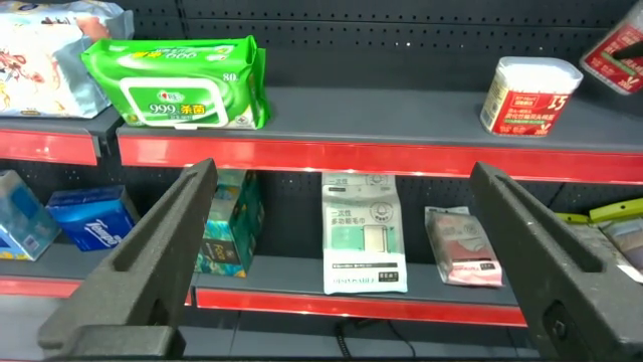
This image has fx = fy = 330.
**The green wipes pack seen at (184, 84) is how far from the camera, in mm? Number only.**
370

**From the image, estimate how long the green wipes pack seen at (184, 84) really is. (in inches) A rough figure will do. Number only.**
7

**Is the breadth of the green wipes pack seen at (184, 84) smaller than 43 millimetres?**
no

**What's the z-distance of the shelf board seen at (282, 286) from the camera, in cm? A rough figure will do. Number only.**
71

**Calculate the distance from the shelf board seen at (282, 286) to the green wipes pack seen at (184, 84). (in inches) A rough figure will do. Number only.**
19

